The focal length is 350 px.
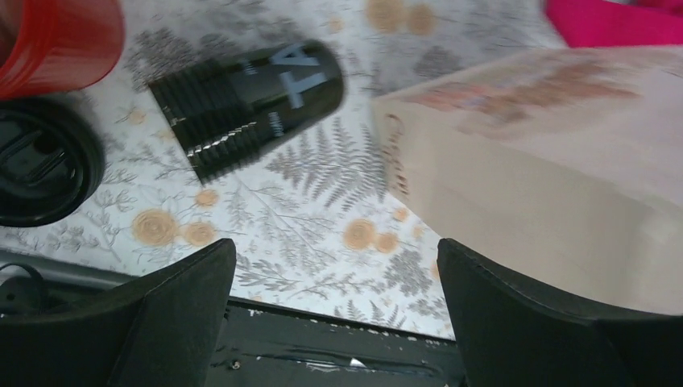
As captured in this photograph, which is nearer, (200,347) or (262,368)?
(200,347)

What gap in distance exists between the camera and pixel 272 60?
26.0 cm

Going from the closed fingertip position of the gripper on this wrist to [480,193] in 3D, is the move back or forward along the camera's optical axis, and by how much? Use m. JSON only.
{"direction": "forward", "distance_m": 0.084}

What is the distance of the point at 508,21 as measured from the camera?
0.38 meters

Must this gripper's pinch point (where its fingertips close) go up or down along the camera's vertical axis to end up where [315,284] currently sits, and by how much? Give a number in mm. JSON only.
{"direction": "down", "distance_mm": 85}

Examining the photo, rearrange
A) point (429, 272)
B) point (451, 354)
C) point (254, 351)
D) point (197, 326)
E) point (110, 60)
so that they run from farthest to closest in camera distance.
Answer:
1. point (451, 354)
2. point (429, 272)
3. point (254, 351)
4. point (110, 60)
5. point (197, 326)

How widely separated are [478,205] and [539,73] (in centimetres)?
15.3

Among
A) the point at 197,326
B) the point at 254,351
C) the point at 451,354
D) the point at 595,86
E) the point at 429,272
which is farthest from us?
the point at 451,354

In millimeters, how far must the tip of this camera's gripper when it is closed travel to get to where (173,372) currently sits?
77

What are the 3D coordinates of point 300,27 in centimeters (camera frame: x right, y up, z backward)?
(-3.9, 15.4, -31.4)

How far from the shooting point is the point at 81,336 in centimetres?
6.1

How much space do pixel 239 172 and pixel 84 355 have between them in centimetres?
28.9

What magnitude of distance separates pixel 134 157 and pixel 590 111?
0.35 metres

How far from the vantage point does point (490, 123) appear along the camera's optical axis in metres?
0.23

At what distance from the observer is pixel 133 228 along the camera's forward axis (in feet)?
1.06

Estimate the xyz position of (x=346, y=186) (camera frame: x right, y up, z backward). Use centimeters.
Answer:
(0.4, 1.2, -38.5)

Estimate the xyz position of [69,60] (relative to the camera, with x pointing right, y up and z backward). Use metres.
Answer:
(-0.162, 0.081, -0.203)

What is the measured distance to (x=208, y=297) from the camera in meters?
0.12

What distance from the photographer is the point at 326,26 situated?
0.32m

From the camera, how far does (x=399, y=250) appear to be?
441mm

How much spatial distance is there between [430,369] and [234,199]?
1.357 ft

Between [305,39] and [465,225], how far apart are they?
0.711 ft

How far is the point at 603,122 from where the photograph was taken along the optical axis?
0.19 m

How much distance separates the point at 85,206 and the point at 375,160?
28.2 centimetres

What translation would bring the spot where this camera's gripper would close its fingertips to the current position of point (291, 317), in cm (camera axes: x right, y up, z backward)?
(-6.1, -12.6, -26.9)

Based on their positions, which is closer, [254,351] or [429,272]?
[254,351]

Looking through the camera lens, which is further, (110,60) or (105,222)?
(105,222)
